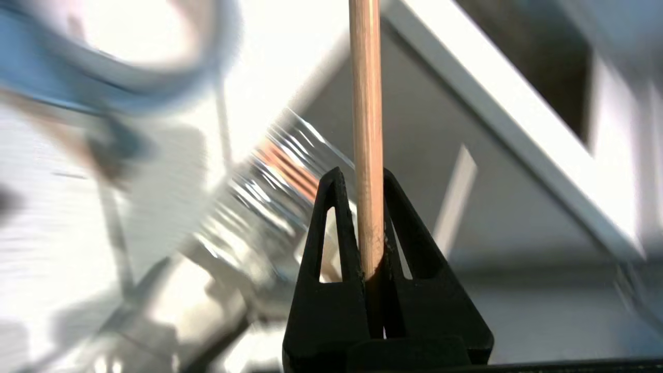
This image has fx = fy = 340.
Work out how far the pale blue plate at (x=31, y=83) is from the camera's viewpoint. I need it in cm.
Roughly 23.2 cm

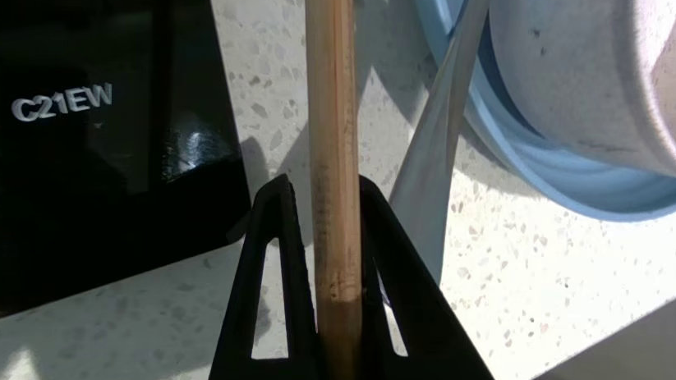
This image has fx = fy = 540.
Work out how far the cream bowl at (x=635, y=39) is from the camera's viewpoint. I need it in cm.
Roughly 12.9 cm

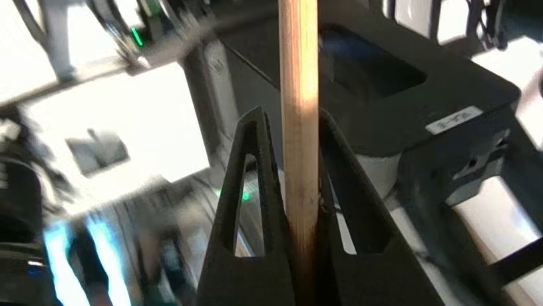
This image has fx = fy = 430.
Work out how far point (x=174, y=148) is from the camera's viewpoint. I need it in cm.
Roughly 46.3 cm

